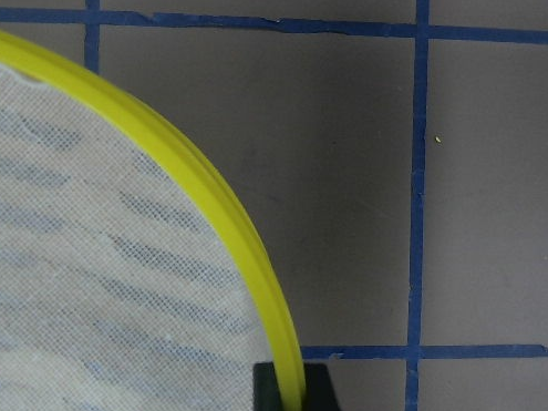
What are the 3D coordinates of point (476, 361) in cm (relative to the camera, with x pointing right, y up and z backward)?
(15.4, -11.9, -39.8)

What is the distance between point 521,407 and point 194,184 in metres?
0.384

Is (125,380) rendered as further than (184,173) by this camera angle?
Yes

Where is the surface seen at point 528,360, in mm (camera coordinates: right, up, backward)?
(196, -119, -403)

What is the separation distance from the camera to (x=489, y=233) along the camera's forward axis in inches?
15.53

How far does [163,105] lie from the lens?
0.361m

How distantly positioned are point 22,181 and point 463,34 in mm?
338

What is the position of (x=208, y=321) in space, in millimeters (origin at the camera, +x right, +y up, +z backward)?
(-20, -36, -158)

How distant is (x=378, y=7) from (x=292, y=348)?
31.1cm

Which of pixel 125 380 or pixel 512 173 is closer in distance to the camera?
pixel 125 380

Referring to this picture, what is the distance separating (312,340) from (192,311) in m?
0.239

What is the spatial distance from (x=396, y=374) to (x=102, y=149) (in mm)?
316

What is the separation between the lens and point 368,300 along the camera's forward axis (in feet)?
1.264

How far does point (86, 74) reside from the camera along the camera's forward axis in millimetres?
125

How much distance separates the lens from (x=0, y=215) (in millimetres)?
158

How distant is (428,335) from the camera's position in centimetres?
39.2

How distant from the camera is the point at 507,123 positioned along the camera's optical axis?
0.393m

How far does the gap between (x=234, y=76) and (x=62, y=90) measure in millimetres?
253

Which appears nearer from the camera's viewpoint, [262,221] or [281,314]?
[281,314]

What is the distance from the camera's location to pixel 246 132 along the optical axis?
369 millimetres

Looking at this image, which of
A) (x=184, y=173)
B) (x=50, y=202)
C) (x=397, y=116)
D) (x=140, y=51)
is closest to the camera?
(x=184, y=173)

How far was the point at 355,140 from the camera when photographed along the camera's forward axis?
0.379m

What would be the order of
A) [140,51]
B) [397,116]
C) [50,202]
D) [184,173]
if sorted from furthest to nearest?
[397,116], [140,51], [50,202], [184,173]
